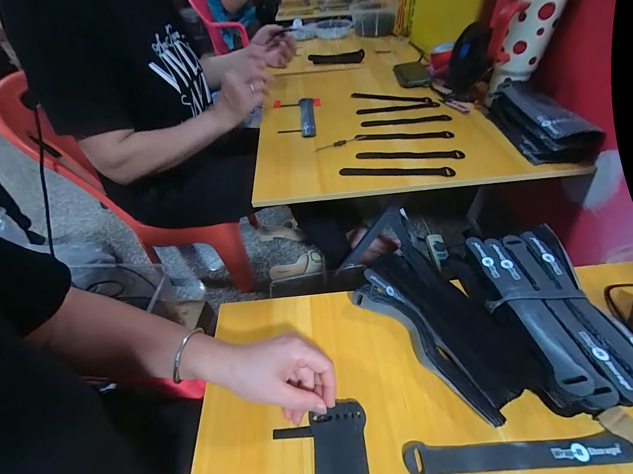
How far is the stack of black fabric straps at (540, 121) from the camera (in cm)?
59.8
